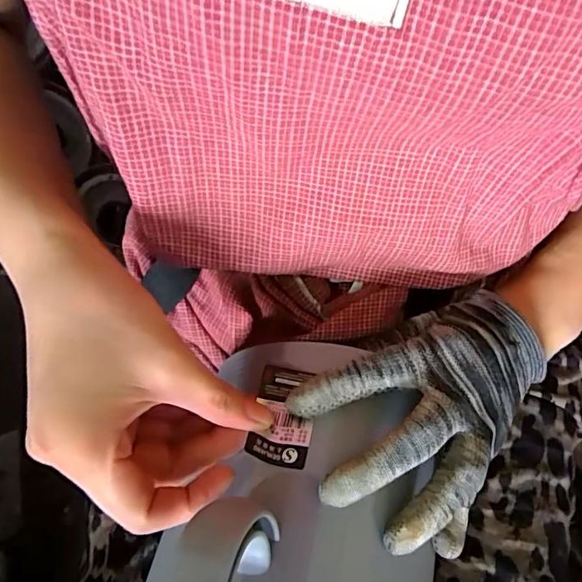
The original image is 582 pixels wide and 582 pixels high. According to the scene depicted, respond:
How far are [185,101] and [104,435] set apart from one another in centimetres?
13.6

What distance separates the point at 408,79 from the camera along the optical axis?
0.580 feet

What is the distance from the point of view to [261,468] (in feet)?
0.79

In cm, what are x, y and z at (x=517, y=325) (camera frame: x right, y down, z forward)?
(13.2, 2.1, 27.3)

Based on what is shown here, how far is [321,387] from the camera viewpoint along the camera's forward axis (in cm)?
24.5

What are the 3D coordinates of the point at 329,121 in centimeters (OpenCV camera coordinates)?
(1.7, -6.7, 20.7)

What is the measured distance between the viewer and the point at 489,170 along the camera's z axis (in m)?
0.23

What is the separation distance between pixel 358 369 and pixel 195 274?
0.523 feet

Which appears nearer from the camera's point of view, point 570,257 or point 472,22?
point 472,22

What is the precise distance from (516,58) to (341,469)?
0.17 meters

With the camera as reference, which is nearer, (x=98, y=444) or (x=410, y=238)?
(x=98, y=444)

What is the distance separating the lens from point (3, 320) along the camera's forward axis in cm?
128.3

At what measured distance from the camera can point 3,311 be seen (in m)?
1.30

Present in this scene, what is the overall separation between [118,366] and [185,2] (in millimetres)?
134

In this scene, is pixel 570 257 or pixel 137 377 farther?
pixel 570 257

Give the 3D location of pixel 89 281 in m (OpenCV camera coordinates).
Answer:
(-0.085, -0.002, 0.217)

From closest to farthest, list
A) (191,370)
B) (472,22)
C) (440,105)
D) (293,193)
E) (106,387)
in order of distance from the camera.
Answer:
1. (472,22)
2. (440,105)
3. (106,387)
4. (191,370)
5. (293,193)

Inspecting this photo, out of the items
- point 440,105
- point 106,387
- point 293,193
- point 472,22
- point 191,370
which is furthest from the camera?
point 293,193

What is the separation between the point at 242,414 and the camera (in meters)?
0.24

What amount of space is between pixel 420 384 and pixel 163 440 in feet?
0.44

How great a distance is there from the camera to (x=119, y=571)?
11.76 inches

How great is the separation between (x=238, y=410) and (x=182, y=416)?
0.124 feet

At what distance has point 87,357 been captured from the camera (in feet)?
0.67
